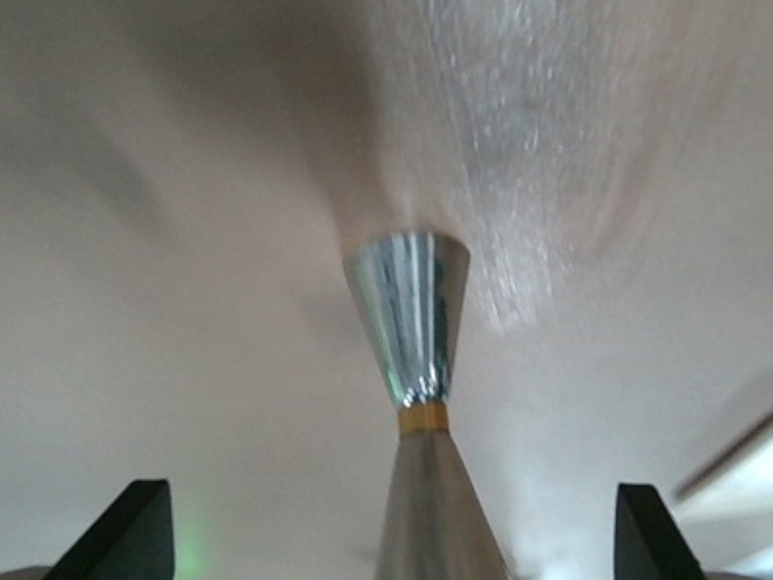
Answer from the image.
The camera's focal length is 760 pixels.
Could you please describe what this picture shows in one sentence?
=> A shiny metal double-cone object with a gold-coloured band at its narrow waist is seen close up against a pale, softly reflective surface, with the dark tips of a gripper at the lower left and right.
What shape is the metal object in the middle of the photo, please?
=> An hourglass, like two cones joined at their narrow ends
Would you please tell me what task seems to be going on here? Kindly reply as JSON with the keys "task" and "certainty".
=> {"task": "positioning the open gripper around a metal hourglass-shaped object, perhaps to grasp it or after releasing it", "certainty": "moderate"}
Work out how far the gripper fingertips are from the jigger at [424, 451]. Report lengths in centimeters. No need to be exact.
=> 4 cm.
